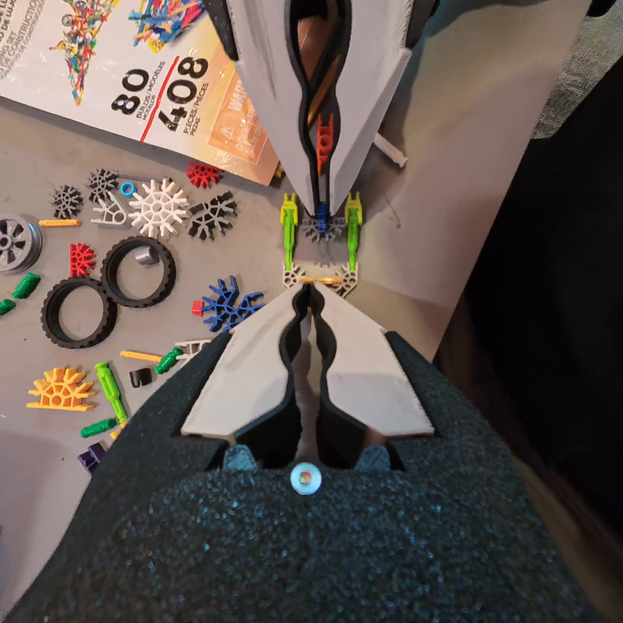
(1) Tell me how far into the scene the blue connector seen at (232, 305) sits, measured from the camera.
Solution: 159 millimetres
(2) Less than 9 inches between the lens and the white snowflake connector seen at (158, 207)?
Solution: Yep
